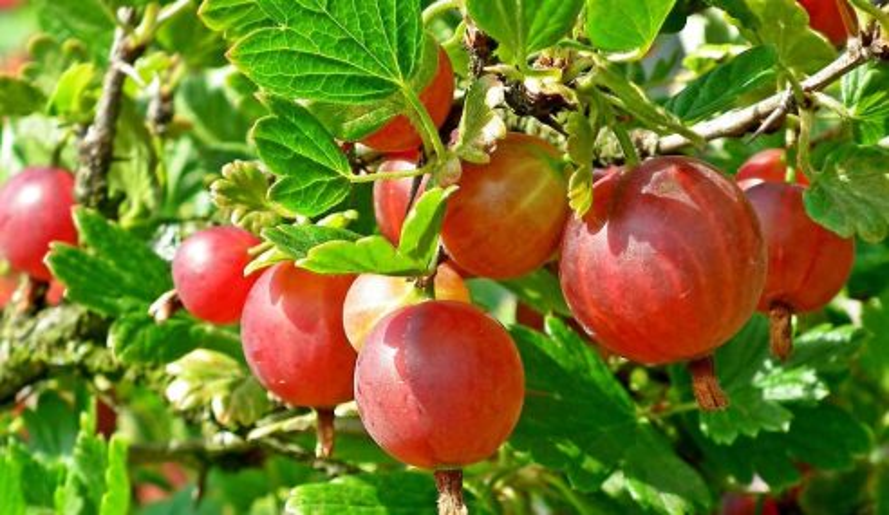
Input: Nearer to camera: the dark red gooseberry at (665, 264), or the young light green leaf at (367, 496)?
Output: the dark red gooseberry
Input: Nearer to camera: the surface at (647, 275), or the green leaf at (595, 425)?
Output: the surface at (647, 275)
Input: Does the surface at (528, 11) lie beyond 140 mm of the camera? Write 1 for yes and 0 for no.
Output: 1
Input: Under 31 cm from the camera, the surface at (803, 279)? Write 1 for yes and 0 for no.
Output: 1
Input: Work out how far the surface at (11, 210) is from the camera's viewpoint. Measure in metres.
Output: 0.267 m
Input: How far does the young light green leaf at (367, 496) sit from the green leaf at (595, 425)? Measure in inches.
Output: 1.2 in
